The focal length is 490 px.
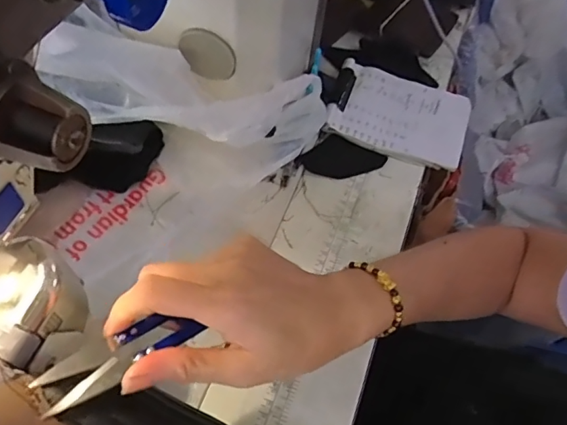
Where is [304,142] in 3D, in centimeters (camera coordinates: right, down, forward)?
(2.1, -6.8, 48.4)

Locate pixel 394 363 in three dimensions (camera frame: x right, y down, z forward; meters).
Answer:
(0.096, 0.131, 0.429)

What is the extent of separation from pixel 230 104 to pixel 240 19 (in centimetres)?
7.0

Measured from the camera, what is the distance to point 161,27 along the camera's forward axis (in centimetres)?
38.6

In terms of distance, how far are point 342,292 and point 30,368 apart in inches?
6.61

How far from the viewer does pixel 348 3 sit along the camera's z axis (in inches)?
23.65

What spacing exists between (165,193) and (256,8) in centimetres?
19.3

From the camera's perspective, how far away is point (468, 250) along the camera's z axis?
0.358 m

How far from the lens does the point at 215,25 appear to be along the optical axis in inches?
14.54

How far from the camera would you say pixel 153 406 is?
0.246 meters

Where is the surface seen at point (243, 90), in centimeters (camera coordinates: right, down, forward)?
(-3.3, -10.3, 41.7)

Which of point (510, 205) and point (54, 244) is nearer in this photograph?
point (54, 244)

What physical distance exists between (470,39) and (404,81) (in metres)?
0.366

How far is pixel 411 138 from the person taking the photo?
1.681 feet

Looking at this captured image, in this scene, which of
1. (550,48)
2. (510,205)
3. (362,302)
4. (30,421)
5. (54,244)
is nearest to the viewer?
(30,421)

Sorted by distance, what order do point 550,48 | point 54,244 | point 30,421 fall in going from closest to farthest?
point 30,421, point 54,244, point 550,48

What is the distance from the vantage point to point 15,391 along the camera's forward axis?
21.9 centimetres

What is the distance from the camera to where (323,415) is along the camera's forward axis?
14.68 inches

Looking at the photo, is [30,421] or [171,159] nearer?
[30,421]

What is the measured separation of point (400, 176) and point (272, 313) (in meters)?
0.287

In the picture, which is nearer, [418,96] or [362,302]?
[362,302]

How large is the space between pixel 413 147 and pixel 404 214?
7.6cm

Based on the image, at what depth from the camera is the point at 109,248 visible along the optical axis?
1.436 feet
